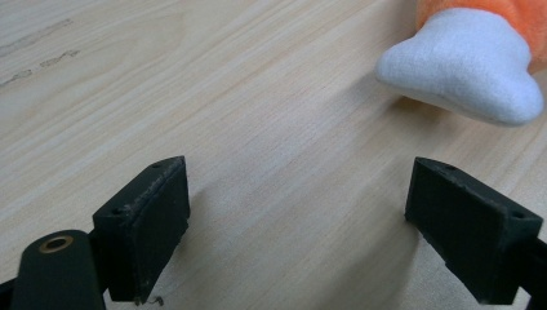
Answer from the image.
Estimate how far from the lens the spot at (70, 189) is. (Unit: cm) ~10.9 cm
Compute the depth of the spot at (310, 209) in camera coordinates. (Unit: cm) ~10.5 cm
Depth estimate for the spot at (339, 261), please. (Unit: cm) ~9.7 cm
What's the distance from my viewpoint to the spot at (65, 207)? (Unit: cm) ~10.5 cm
Say whether the spot at (423, 198) is located less than 4 cm from the camera that shot this. Reply YES or NO. NO
Which is the closer of the two, the spot at (308, 295) or the spot at (352, 96)? the spot at (308, 295)
